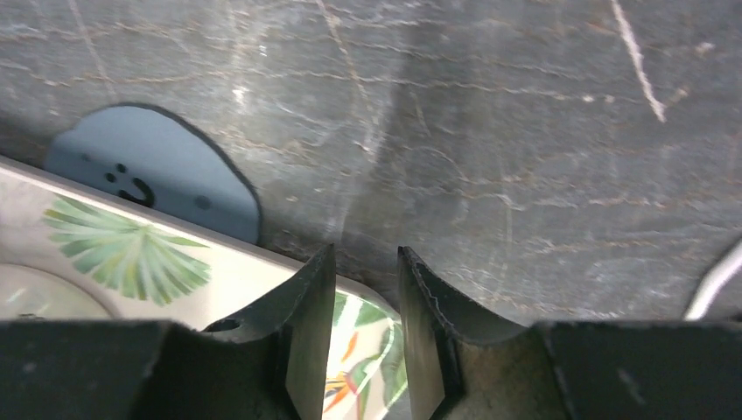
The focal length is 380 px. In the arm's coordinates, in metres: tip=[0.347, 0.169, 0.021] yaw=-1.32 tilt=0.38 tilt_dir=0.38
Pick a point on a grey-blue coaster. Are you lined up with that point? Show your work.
Grey-blue coaster: pixel (153, 171)
Spot straight below the gripper: (367, 233)
Offset right in the picture ≈ -0.086 m
Offset up in the picture ≈ 0.028 m
Picture right, in the arm's axes = (cos(yaw), sin(yaw)) = (cos(-1.32), sin(-1.32)) = (0.248, -0.969)
Picture up, in the arm's axes = (-sin(yaw), cos(yaw)) = (0.969, 0.248)
Move = offset right × picture right + offset up × picture up = -0.086 × (0.248, -0.969) + 0.028 × (0.969, 0.248) = (0.006, 0.090) m
Target = tip + move = (0.347, 0.169) + (0.006, 0.090) = (0.353, 0.259) m
Length of the move = √(0.006² + 0.090²) = 0.090 m
Lined up (within 0.02 m)? 0.090 ≥ 0.02, so no
